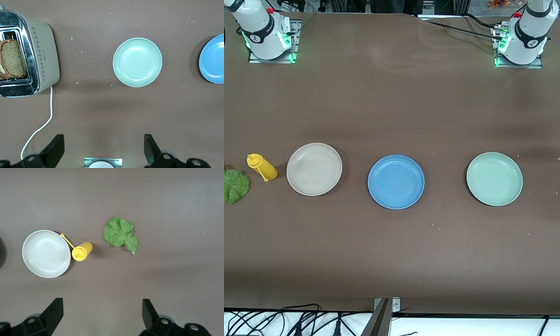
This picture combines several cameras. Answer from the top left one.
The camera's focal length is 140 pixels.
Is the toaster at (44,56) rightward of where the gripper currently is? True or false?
False.
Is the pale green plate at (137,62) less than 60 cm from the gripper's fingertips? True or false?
True.
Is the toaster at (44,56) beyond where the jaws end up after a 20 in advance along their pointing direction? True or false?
False.
